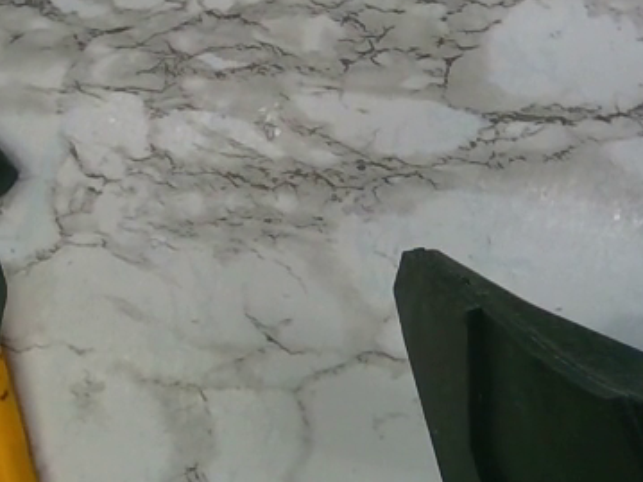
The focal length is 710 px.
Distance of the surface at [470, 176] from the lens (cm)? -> 28.9cm
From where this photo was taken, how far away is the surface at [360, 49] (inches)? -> 11.5in
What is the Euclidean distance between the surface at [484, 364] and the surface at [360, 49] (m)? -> 0.209m
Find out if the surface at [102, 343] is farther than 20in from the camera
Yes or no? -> no
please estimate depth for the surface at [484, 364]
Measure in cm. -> 10.8cm
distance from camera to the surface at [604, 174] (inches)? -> 11.1in
